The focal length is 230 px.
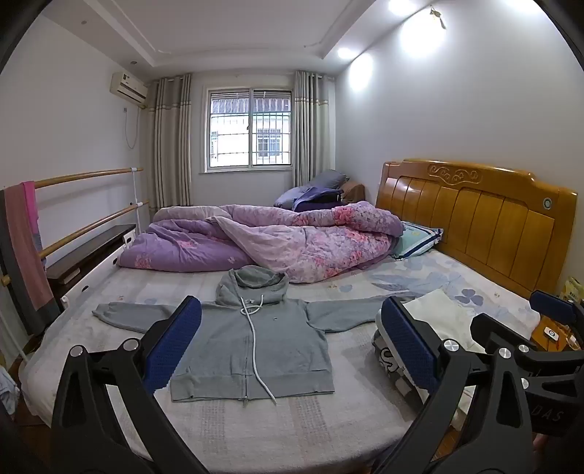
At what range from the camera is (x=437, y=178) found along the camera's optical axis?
1.337 m

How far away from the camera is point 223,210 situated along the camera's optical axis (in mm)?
1682

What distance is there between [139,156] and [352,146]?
10.846ft

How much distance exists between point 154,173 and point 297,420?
3.629 meters

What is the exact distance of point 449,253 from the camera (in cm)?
118.3

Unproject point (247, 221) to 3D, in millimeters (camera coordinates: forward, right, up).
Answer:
(1588, -317, 95)

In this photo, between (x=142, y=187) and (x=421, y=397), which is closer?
(x=421, y=397)

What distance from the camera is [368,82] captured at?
2245mm

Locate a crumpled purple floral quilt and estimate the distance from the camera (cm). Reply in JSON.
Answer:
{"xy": [277, 241], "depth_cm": 112.4}

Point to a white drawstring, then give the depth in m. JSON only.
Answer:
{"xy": [253, 349], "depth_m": 0.600}

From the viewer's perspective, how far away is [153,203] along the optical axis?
3.065 metres

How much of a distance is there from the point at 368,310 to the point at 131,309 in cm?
93.0

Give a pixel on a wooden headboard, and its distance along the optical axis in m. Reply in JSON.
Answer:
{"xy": [475, 219], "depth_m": 0.991}

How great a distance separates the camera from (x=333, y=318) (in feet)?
2.462

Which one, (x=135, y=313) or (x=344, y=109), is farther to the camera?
(x=344, y=109)

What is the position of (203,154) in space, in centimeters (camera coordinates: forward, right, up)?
(321.2, -140.2, 126.4)

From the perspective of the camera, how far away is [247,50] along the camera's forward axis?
233.3cm

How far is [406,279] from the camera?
3.252ft

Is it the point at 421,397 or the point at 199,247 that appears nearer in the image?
the point at 421,397

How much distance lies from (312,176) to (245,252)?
105.76 inches
